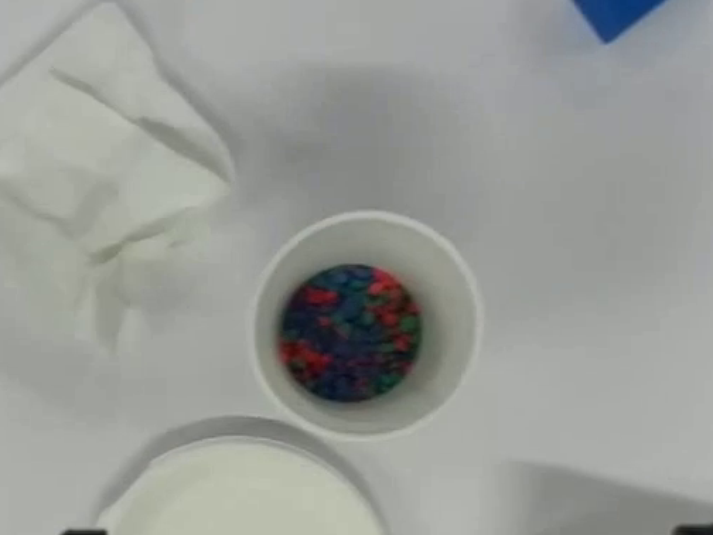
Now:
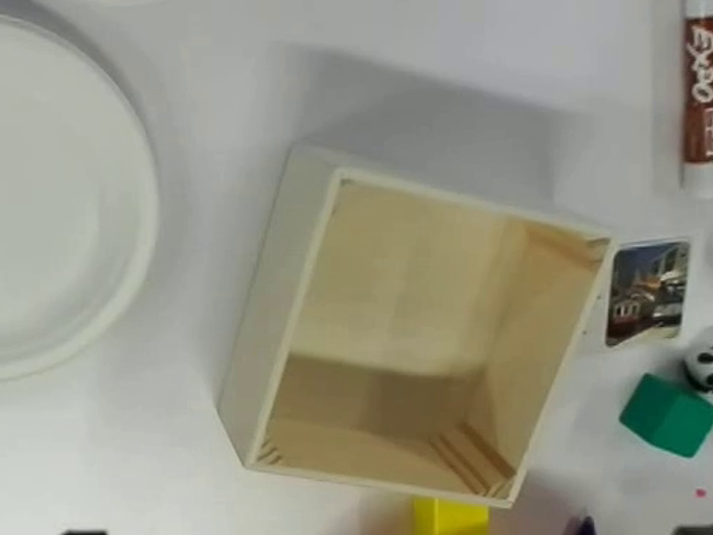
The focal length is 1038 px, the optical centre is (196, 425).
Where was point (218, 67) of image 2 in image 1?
[448, 479]
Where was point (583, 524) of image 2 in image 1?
out of view
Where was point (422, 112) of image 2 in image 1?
[641, 519]
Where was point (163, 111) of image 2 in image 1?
[400, 513]
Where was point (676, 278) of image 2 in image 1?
out of view
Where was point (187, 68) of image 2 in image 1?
[421, 479]
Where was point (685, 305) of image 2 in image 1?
out of view
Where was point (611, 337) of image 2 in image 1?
out of view
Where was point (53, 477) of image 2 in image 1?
out of view
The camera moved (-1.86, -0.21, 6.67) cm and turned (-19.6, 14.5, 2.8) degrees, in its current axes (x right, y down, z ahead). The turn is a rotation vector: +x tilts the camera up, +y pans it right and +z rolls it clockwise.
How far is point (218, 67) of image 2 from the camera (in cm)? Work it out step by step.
Same point in image 1: (448, 479)
Lens distortion: small
With the camera's turn undone = (448, 479) rotated by (19.6, -14.5, -2.8) degrees = (176, 111)
Disparity in y = 111 - 67 = 44 px
Pixels from centre = 111 - 425 = -314 px
Depth = (focal length × move down - pixels from centre × move ahead) / disparity = (1038 × (-0.21) - (-314) × 6.67) / 44 = (-217.98 - (-2094.38)) / 44 = 1876.4 / 44 = 42.6 cm
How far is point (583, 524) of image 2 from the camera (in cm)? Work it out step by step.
Same point in image 1: out of view, so can't triangulate
Estimated depth ≈ 56.4 cm
